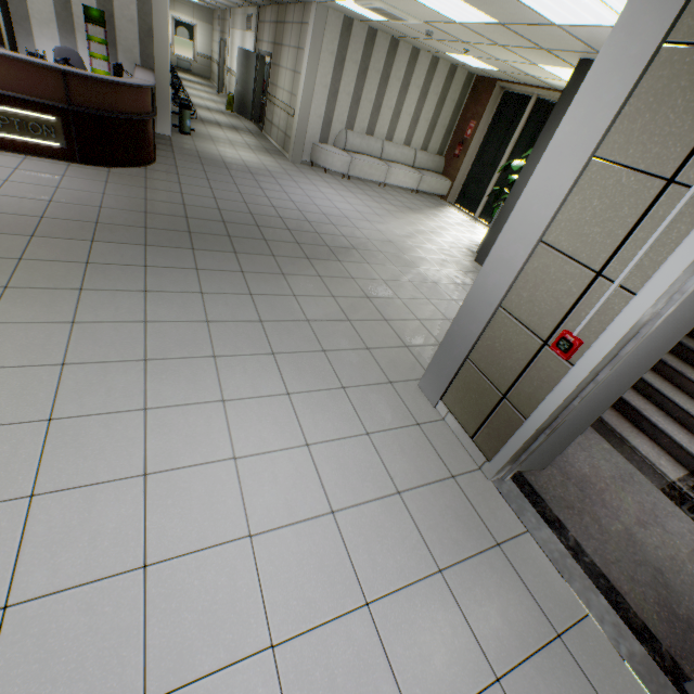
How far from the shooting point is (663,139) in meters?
1.68

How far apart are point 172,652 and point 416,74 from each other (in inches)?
478

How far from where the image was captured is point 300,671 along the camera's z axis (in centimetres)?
153

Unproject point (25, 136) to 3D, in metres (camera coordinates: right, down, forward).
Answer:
(-4.54, -2.98, 4.90)

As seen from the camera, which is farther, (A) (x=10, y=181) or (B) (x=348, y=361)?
(A) (x=10, y=181)

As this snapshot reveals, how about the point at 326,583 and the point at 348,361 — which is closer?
the point at 326,583

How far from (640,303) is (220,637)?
257cm

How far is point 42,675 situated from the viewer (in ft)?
4.35

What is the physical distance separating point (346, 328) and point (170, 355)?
176cm

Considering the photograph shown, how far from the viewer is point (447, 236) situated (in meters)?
7.93

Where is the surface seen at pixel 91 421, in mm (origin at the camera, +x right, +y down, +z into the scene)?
(-1597, 464, 2170)

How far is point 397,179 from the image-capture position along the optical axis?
10.3 m

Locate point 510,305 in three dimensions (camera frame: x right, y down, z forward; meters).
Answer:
(1.15, -0.30, 2.45)

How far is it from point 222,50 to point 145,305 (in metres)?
19.6

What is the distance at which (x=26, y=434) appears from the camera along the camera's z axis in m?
2.00

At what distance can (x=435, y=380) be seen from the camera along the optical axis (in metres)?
3.12

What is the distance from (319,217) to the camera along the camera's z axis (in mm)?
6520

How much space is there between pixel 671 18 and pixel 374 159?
9090mm

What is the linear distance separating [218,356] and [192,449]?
92 cm

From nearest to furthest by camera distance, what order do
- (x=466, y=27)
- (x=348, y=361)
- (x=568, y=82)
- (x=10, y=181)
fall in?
1. (x=348, y=361)
2. (x=10, y=181)
3. (x=568, y=82)
4. (x=466, y=27)

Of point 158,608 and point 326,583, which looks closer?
point 158,608

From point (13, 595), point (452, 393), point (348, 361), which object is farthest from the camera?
point (348, 361)

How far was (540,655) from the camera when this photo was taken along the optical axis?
1835mm
